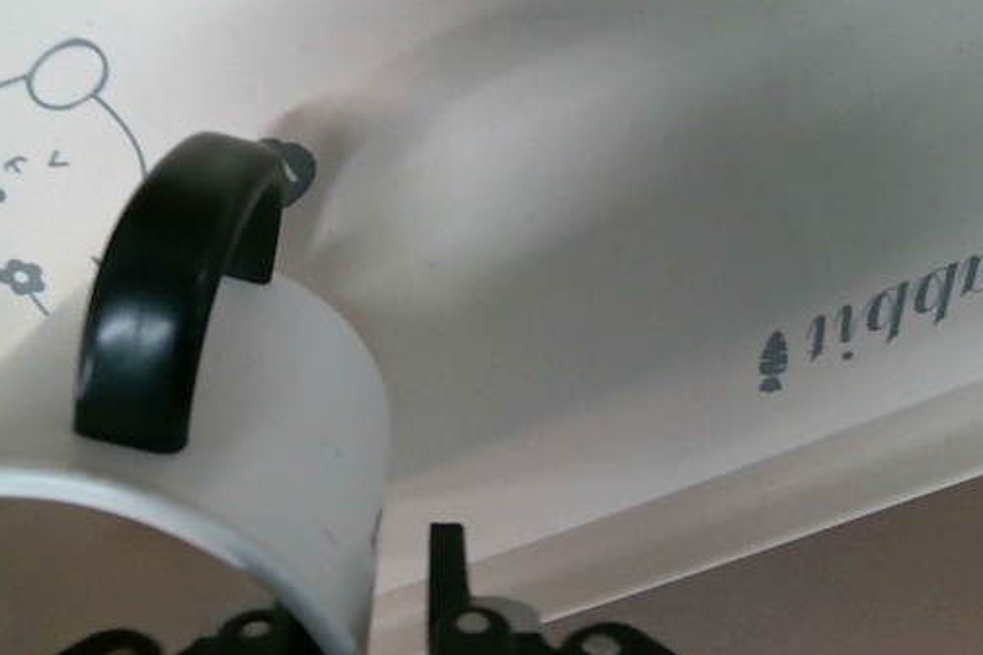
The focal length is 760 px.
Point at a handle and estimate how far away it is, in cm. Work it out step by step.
Position in the image: (201, 221)
Edge pixels: (112, 441), (241, 140)
Apparent size = √((241 − 112)² + (441 − 140)²) = 327 px
Actual size ≈ 4.9 cm
Distance from the camera = focal length × actual size / apparent size = 760 × 4.9 / 327 = 11.4 cm
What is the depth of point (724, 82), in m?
0.157
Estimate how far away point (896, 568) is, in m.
0.215
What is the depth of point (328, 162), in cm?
16.5
